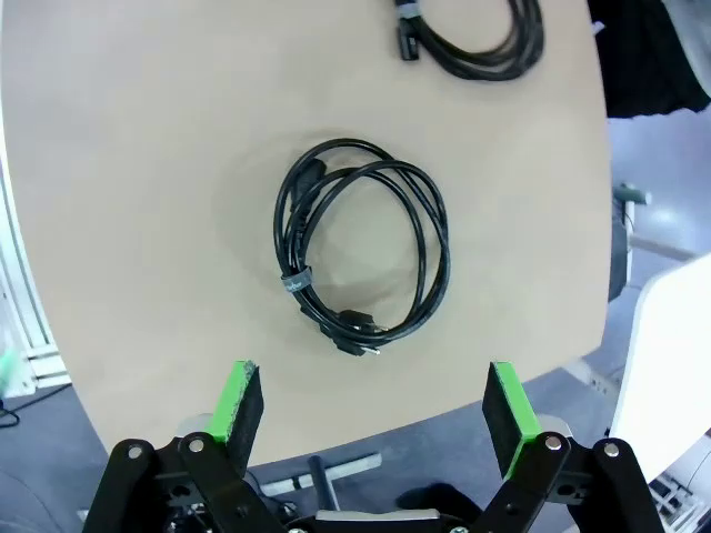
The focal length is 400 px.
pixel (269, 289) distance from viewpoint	321 mm
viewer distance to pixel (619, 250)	1065 mm
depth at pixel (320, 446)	380 mm
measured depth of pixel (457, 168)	337 mm
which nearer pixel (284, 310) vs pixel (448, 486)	pixel (284, 310)
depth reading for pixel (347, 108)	298 mm
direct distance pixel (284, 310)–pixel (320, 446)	155 mm
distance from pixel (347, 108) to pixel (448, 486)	1874 mm
